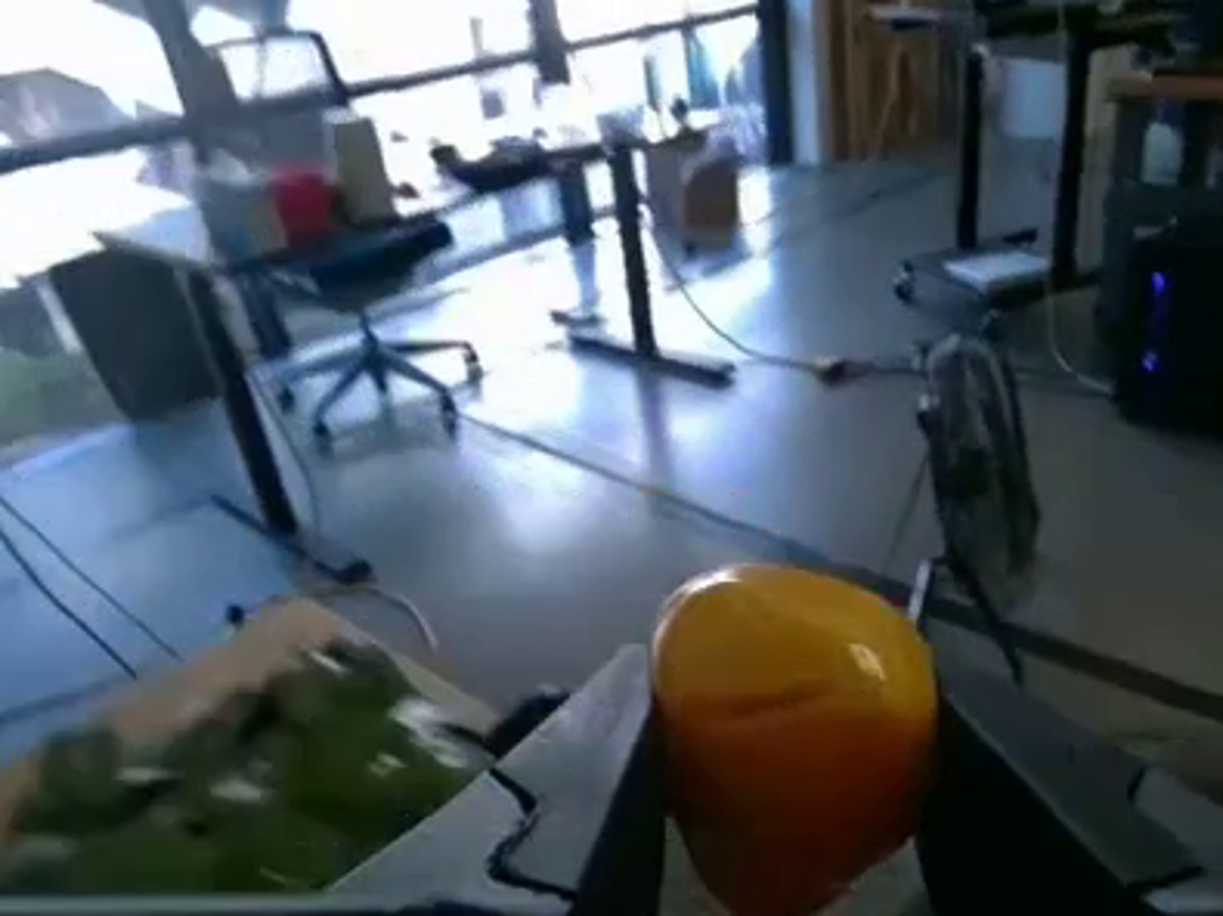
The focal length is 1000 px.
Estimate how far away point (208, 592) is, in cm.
238.3
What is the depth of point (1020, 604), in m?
2.05
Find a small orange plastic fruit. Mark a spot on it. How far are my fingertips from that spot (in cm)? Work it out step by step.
Where the fingertips would meet: pixel (799, 678), depth ~ 10.9 cm
Small orange plastic fruit: pixel (794, 676), depth ~ 8.9 cm
Ahead = object depth - fingertip depth = 8.9 - 10.9 = -2.0 cm
Right of the fingertips ~ -0.2 cm
Down from the fingertips ~ -0.4 cm
Distance = sqrt(ahead**2 + right**2 + down**2) = sqrt((-2.0)**2 + (-0.2)**2 + (-0.4)**2) = 2.0 cm
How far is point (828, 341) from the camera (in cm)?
326.7
